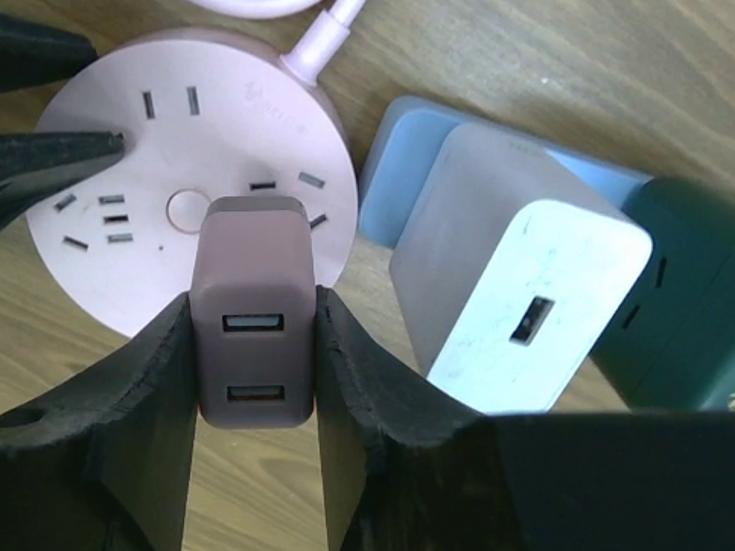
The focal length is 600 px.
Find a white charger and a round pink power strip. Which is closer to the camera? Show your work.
White charger: pixel (515, 262), depth ≈ 12.9 cm
Round pink power strip: pixel (218, 122), depth ≈ 17.4 cm
Comparison: 12.9 < 17.4
Closer to the camera: white charger
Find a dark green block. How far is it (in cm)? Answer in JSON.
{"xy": [680, 346], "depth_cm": 14.6}
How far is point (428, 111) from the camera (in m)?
0.176
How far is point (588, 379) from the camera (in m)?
0.243
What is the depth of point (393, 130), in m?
0.178
